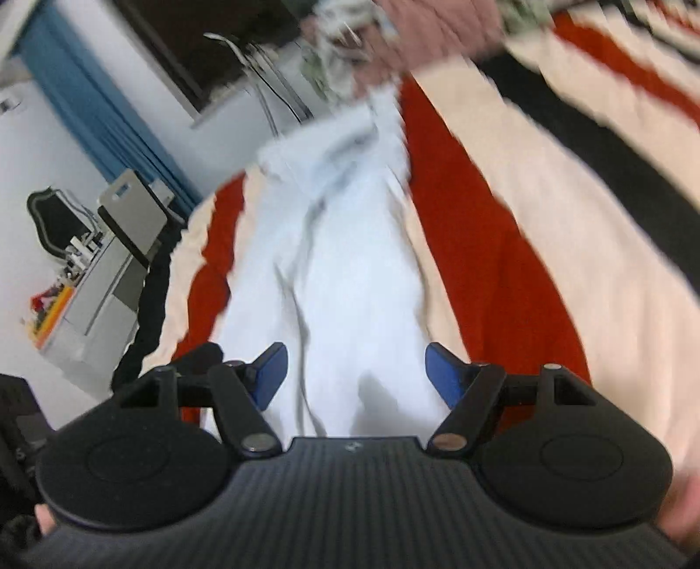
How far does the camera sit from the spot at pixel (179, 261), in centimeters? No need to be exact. 57 cm, roughly.
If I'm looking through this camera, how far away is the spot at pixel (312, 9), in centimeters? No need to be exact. Somewhere near 133 cm.
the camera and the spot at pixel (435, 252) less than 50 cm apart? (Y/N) Y
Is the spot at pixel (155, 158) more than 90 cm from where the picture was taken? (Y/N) Y
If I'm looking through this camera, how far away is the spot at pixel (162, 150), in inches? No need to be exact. Approximately 67 in.
